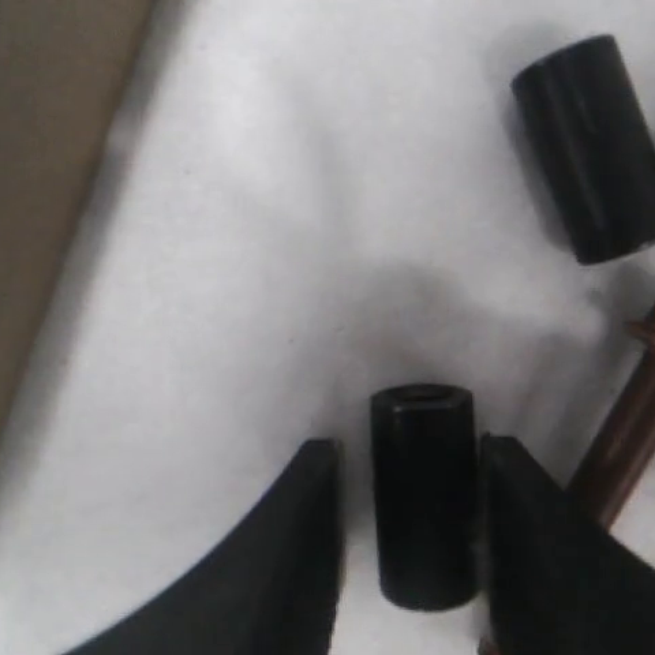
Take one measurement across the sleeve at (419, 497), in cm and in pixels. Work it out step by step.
Physical span ≈ 1.7 cm
Opposite edges: (375, 500), (477, 495)
Span in pixels = √((477 − 375)² + (500 − 495)²) = 102 px
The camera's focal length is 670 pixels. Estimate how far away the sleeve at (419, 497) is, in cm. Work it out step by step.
Distance = focal length × physical span ÷ span in pixels = 670 × 1.7 ÷ 102 = 11.2 cm
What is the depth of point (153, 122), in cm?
12.0
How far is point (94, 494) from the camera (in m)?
0.123
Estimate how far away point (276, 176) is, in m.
0.122
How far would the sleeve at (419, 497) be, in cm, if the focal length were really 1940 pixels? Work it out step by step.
Distance = focal length × physical span ÷ span in pixels = 1940 × 1.7 ÷ 102 = 32.3 cm
